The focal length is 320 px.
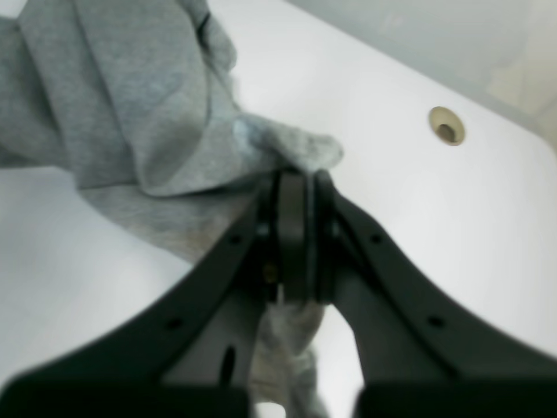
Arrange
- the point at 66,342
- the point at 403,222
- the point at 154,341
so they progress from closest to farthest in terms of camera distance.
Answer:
the point at 154,341 → the point at 66,342 → the point at 403,222

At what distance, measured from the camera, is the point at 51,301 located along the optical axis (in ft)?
0.857

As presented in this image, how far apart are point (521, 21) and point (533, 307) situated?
38.3cm

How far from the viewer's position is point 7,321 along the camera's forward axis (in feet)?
0.821

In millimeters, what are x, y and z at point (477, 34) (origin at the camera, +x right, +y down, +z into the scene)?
(287, -251, 432)

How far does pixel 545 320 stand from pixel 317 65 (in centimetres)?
45.6

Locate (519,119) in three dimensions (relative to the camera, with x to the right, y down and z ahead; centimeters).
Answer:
(41.4, -15.3, 50.9)

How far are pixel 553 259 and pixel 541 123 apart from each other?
0.777 ft

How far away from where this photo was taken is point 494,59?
45.0cm

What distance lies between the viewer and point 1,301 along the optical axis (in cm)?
25.3

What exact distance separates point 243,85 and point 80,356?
37.5 cm

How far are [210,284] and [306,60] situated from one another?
417 millimetres

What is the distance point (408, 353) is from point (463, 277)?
1.251 feet

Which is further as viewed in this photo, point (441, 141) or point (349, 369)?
point (441, 141)

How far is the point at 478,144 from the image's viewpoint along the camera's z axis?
1.507 feet

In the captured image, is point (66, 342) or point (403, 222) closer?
point (66, 342)

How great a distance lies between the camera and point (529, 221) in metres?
0.435

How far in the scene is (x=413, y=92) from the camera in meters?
0.458

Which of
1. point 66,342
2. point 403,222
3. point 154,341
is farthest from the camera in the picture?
point 403,222

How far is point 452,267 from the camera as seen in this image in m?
0.376

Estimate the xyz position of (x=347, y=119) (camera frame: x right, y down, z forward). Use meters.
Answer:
(0.091, -0.116, 0.407)

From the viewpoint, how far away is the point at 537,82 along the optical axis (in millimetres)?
450
